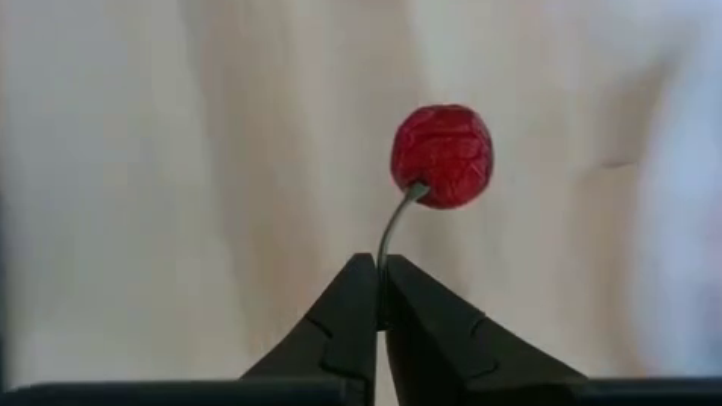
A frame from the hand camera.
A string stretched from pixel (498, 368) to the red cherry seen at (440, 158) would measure 6 centimeters.
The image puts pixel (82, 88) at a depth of 15 centimeters.
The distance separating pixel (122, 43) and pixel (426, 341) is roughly 14 centimeters.
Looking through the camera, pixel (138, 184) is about 15 centimeters away.
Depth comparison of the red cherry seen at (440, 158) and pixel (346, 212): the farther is pixel (346, 212).
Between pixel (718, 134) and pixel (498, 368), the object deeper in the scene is pixel (718, 134).
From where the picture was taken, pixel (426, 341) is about 8 centimeters away.
